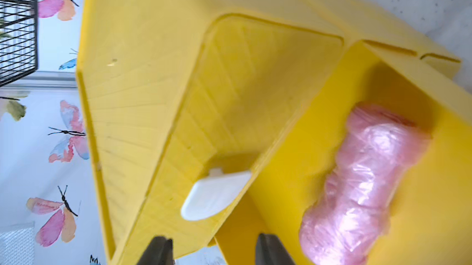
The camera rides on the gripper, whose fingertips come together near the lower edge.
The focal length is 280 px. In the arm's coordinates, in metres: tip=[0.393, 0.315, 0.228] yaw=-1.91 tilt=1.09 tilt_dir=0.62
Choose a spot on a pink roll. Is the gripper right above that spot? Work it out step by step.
Pink roll: at (344, 222)
Where the gripper would land: (386, 200)
Error right in the picture ~ -0.019 m
Error up in the picture ~ -0.015 m
Picture right, in the arm's axes = (cos(yaw), sin(yaw)) = (cos(-1.91), sin(-1.91)) = (-0.333, -0.943)
Picture up, in the arm's axes = (-sin(yaw), cos(yaw)) = (0.943, -0.333)
Move = error right * picture right + error up * picture up = -0.019 * (-0.333, -0.943) + (-0.015) * (0.943, -0.333) = (-0.008, 0.023) m
New position = tip + move = (0.393, 0.315) + (-0.008, 0.023) = (0.385, 0.338) m
Length of the move = sqrt((-0.008)**2 + 0.023**2) = 0.024 m
Lined up (within 0.02 m)? 0.024 >= 0.02, so no
